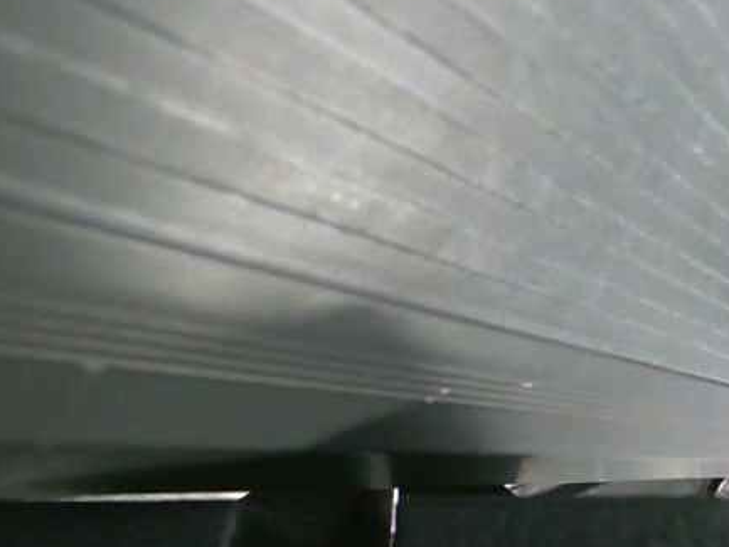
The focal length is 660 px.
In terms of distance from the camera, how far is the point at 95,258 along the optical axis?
0.117 ft

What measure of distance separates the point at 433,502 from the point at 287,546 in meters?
0.01

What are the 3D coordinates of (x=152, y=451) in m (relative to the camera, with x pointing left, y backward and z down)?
(0.014, -0.045, 0.012)

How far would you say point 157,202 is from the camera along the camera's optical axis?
36 mm

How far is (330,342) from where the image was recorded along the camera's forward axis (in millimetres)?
48

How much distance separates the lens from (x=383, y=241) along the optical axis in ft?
0.15

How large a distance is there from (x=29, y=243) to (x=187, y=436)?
18 millimetres

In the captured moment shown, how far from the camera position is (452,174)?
0.147ft

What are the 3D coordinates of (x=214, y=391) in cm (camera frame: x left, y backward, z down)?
(1.0, -4.5, 0.8)

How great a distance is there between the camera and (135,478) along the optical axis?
0.05 meters

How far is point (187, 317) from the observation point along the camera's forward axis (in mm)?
40

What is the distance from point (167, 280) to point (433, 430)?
3.0 cm

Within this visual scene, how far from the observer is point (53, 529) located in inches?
1.34

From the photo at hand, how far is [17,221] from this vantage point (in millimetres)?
33

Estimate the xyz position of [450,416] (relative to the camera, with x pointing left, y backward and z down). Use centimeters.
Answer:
(-0.8, -6.0, 1.3)

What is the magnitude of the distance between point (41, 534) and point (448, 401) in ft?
0.11

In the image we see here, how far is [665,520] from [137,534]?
26mm
